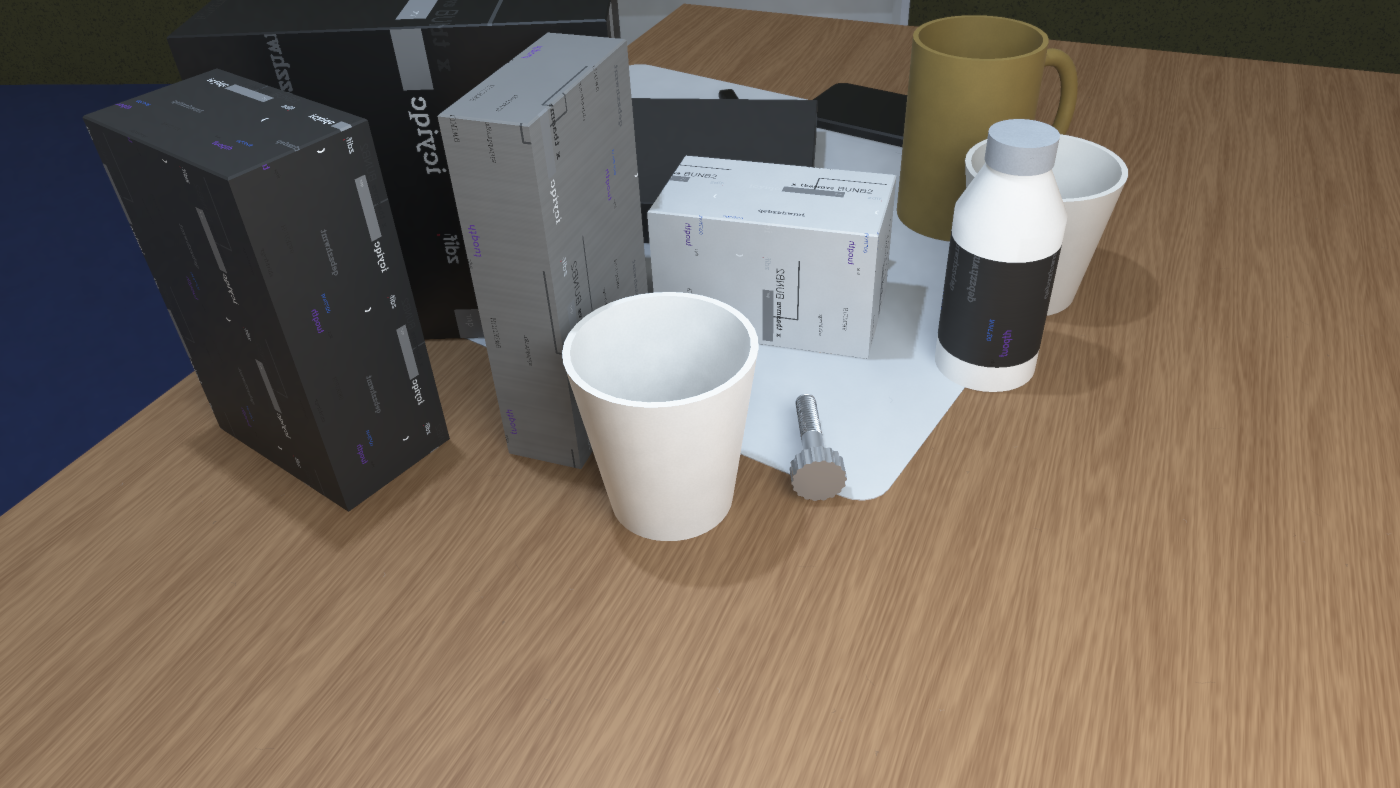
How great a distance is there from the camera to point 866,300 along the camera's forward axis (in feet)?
1.626

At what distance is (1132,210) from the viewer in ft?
2.068

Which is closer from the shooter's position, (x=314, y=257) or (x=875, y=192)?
(x=314, y=257)

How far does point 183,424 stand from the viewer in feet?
1.636

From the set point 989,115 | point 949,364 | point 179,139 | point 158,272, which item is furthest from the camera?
point 989,115

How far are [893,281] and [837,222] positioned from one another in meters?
0.104

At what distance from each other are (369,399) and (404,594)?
3.38 inches

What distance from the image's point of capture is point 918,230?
61.6 cm

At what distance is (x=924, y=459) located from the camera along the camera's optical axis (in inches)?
18.02

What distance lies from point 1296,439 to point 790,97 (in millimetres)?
466

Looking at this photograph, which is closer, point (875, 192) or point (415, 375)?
point (415, 375)

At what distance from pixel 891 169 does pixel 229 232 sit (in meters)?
0.452

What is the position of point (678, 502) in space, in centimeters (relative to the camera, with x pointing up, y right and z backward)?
(-4.4, -0.9, -40.5)

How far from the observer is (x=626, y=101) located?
0.433 meters

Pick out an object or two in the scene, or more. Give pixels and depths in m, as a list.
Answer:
- cup (670, 442): 0.378 m
- bottle (1002, 261): 0.448 m

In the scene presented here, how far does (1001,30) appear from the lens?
1.940 feet

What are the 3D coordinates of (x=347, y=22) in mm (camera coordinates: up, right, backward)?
(167, -159, -449)

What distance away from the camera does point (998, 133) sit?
43.6 cm
